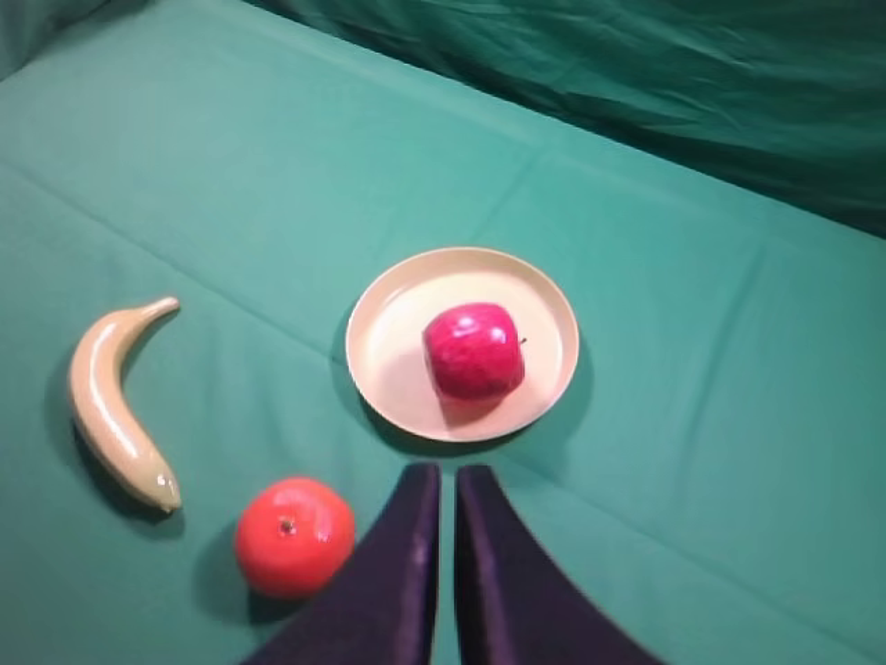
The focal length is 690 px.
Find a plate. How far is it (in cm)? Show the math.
Position in the image: (438, 280)
Edges: (346, 344), (579, 344)
Size in pixels = 579 − 346 = 233 px
True size ≈ 18.4 cm
Depth = focal length × true size / size in pixels = 690 × 18.4 / 233 = 54.5 cm
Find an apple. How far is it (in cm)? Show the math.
Position in the image: (472, 342)
Edges: (466, 303), (480, 399)
Size in pixels = √((480 − 466)² + (399 − 303)²) = 97 px
True size ≈ 6.9 cm
Depth = focal length × true size / size in pixels = 690 × 6.9 / 97 = 49.1 cm
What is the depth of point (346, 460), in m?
0.511
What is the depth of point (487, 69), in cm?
75.9
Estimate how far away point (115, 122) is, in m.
0.743
